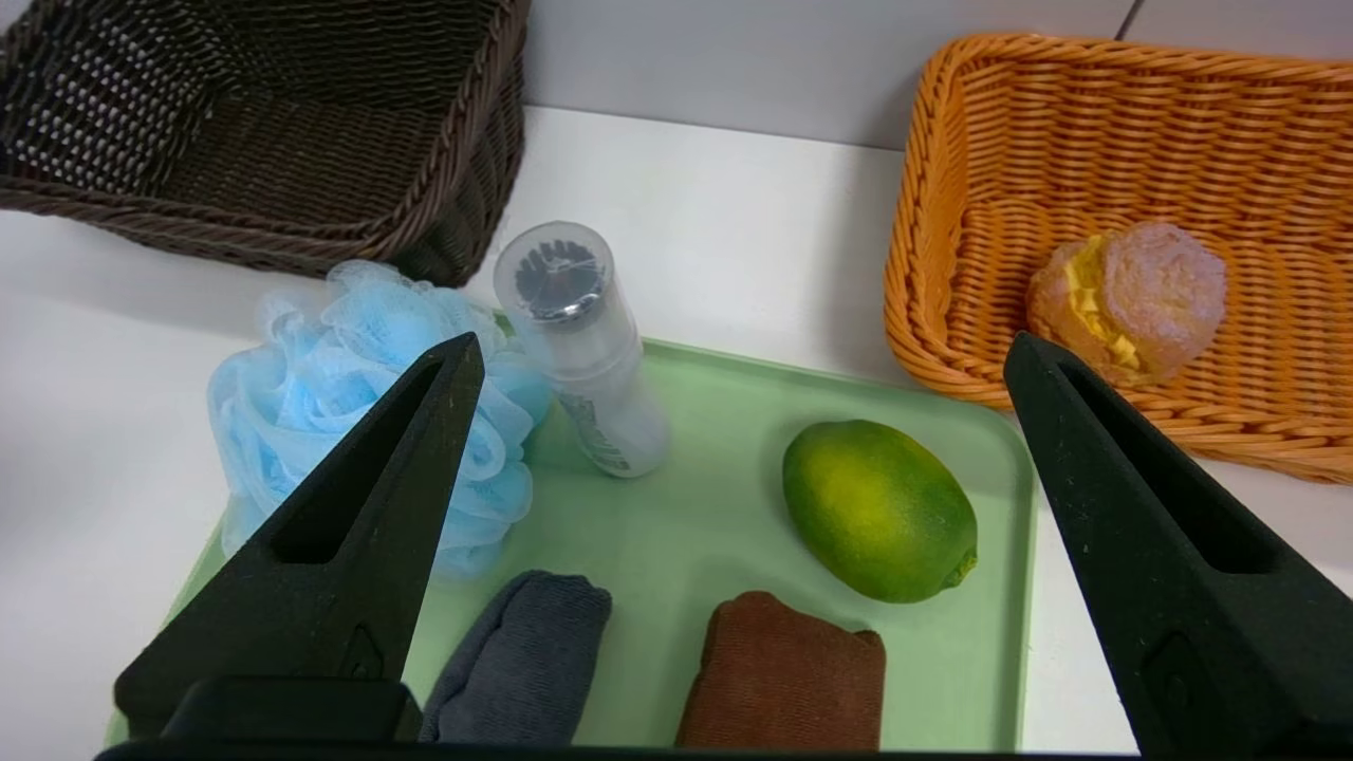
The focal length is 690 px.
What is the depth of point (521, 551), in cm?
33.4
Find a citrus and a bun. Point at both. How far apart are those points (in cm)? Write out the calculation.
Citrus: pixel (877, 509), depth ≈ 26.4 cm
Bun: pixel (1131, 300), depth ≈ 28.3 cm
Gap across the image ≈ 13.9 cm
Depth gap = 28.3 - 26.4 = 1.9 cm
Distance = √(gap across the image² + depth gap²) = √(13.9² + 1.9²) = 14.0 cm
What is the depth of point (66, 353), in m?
0.413
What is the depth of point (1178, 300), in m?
0.280
